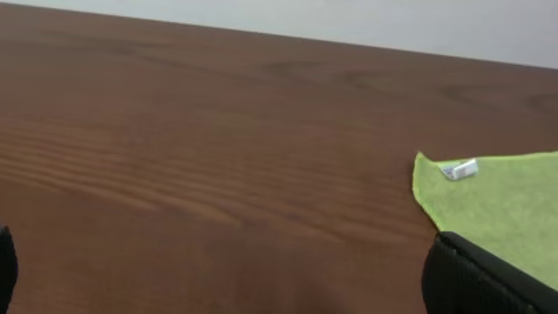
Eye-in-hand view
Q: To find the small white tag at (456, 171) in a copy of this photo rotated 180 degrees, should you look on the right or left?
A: Left.
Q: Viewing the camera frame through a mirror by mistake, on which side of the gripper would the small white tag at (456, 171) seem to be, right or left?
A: Left.
